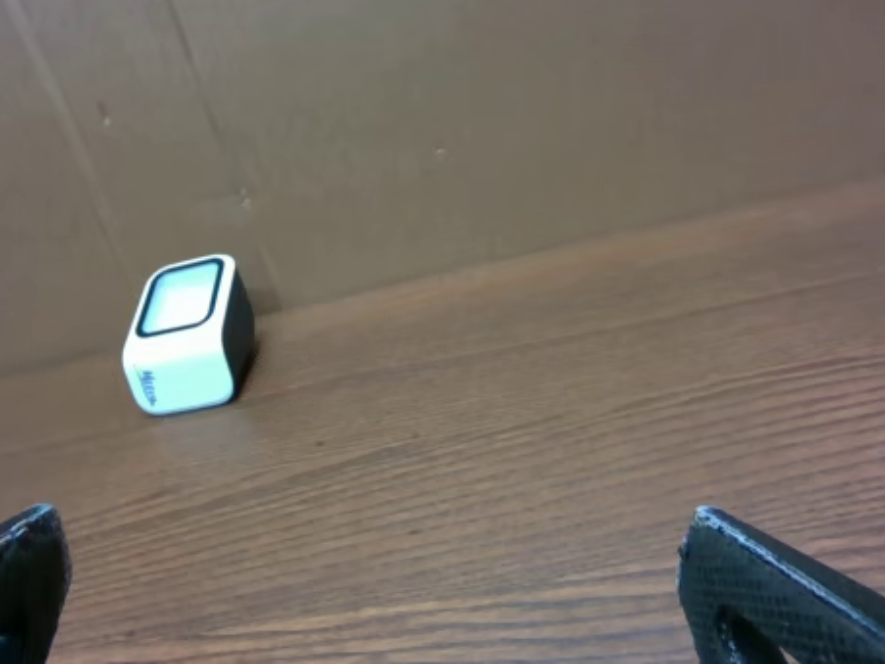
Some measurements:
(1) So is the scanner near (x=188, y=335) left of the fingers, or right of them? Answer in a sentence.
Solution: Compared with the jaws, the scanner near (x=188, y=335) is off to the left.
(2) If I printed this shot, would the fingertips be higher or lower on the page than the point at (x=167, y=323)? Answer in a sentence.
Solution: In the shot, the fingertips appear lower than the point at (x=167, y=323).
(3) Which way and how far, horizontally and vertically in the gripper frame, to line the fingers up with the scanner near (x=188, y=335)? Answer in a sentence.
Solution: The sideways and vertical offset from the gripper's axis to the scanner near (x=188, y=335) is 15.0 centimeters left and 16.4 centimeters down.
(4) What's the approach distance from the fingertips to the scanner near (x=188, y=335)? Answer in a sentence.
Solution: The remaining forward travel before the fingers are even with the scanner near (x=188, y=335) is 38.8 centimeters.
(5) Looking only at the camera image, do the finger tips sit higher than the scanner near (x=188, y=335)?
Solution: No.
